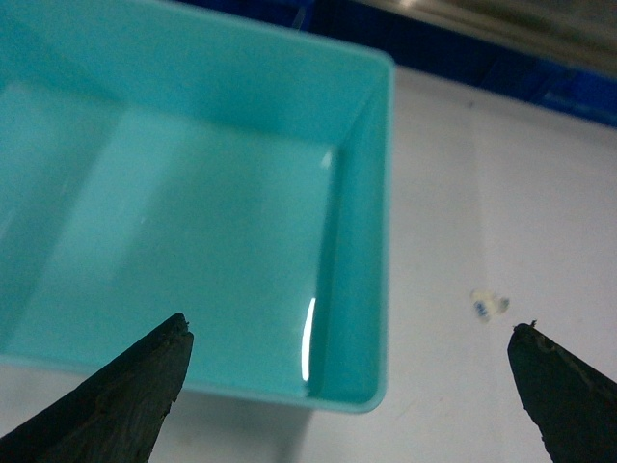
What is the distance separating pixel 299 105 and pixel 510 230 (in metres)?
0.226

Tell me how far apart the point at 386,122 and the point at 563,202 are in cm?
25.6

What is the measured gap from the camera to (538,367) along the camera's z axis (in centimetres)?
8.8

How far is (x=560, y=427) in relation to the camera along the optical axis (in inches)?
3.23

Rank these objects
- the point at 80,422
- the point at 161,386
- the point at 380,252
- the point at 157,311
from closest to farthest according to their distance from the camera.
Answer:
1. the point at 80,422
2. the point at 161,386
3. the point at 380,252
4. the point at 157,311

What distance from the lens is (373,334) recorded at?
191 mm

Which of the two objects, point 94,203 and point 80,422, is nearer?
point 80,422

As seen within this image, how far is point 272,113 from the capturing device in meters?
0.333

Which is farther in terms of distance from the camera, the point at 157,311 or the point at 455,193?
the point at 455,193

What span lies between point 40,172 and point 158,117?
0.103 metres

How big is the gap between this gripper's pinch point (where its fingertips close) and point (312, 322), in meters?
0.186

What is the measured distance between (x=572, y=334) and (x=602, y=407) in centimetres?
30.1

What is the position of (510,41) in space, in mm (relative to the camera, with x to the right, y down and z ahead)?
(189, -191, 371)

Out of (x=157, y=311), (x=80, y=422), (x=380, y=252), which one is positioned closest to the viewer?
(x=80, y=422)

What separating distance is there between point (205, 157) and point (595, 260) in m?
0.373

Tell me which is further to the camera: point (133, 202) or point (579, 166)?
point (579, 166)

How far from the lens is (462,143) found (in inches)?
16.03

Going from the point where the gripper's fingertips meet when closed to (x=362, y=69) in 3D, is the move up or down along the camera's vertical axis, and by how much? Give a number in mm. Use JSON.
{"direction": "up", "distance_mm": 148}

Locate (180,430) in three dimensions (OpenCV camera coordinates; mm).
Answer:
(-82, 117, 234)

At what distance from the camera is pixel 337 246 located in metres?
0.309

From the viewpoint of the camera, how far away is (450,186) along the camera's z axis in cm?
37.4

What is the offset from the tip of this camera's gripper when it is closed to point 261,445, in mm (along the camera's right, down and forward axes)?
(-42, 105, 137)

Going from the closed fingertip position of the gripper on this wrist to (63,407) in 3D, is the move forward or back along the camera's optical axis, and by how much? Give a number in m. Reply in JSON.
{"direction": "back", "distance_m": 0.035}

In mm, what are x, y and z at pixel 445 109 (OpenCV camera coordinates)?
(145, -144, 427)

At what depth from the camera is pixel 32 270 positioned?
0.263 meters

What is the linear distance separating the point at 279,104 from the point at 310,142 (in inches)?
1.95

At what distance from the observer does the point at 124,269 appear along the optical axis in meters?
0.276
